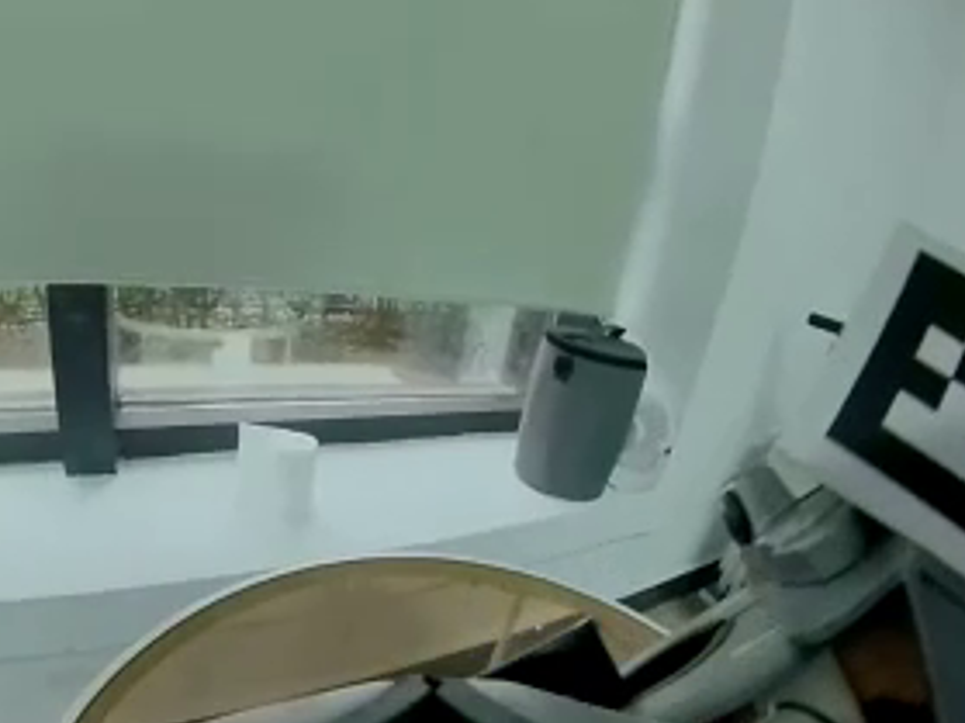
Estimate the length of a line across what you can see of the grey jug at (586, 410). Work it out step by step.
Actual size ≈ 19.2 cm
Endpoints: (528, 396), (635, 423)
Size in the image = √((635 - 528)² + (423 - 396)²) = 110 px
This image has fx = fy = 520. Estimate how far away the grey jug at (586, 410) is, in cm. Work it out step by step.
Distance from the camera = focal length × actual size / size in the image = 520 × 19.2 / 110 = 90.8 cm
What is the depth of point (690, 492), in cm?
106.8
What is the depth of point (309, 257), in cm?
67.8
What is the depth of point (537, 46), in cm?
68.7
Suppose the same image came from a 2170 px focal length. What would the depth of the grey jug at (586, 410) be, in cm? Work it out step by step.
Distance from the camera = focal length × actual size / size in the image = 2170 × 19.2 / 110 = 378.8 cm
